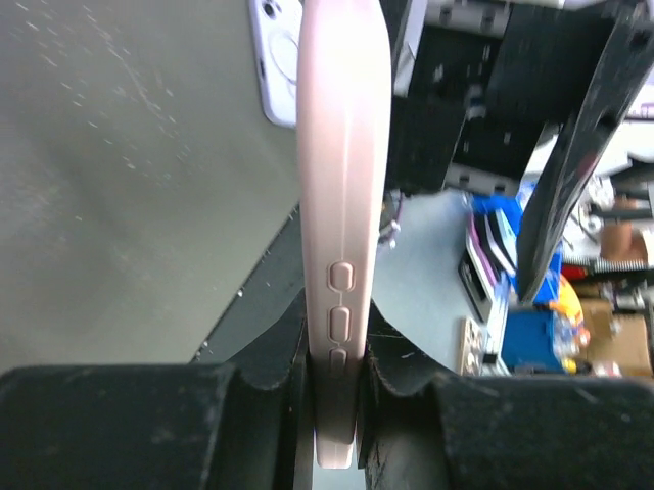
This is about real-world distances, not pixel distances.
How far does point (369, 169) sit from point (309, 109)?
13 mm

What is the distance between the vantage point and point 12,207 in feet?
0.774

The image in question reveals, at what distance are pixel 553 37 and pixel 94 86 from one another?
0.288m

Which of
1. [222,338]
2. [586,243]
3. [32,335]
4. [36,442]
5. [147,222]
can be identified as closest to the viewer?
[36,442]

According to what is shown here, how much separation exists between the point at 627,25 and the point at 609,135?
4.3cm

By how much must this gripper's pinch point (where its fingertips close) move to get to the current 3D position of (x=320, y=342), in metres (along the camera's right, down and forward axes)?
(-0.004, 0.003, -0.059)

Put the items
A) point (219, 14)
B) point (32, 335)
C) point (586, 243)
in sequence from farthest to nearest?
point (586, 243) → point (219, 14) → point (32, 335)

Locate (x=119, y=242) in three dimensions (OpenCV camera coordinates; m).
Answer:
(-0.152, -0.002, 0.282)

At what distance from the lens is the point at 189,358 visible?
0.313 metres

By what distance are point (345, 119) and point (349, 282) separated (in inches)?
1.27

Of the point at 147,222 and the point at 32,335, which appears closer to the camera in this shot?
the point at 32,335

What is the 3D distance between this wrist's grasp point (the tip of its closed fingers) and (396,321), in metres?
0.411

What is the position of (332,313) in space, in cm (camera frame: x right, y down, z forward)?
(0.0, 1.4, 8.4)

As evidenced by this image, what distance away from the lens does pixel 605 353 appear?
340.5 cm

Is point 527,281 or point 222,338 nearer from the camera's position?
point 527,281

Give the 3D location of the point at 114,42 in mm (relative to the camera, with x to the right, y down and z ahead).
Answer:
(-163, -152, 295)

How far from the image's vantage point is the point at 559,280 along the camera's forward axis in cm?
92.3

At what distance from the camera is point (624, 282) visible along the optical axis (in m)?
4.033

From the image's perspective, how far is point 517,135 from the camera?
0.213 metres

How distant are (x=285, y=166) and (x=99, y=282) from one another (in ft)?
0.708

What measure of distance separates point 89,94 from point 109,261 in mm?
119

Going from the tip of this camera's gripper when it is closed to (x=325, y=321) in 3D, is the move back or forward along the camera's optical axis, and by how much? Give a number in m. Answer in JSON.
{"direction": "back", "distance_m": 0.063}

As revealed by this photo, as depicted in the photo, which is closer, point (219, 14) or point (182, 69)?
point (182, 69)

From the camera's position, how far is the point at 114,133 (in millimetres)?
288

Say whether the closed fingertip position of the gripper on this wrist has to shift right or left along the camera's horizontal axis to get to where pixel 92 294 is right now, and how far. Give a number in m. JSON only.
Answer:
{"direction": "left", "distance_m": 0.161}

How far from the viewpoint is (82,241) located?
0.263 meters

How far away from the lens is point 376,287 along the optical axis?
0.515 m
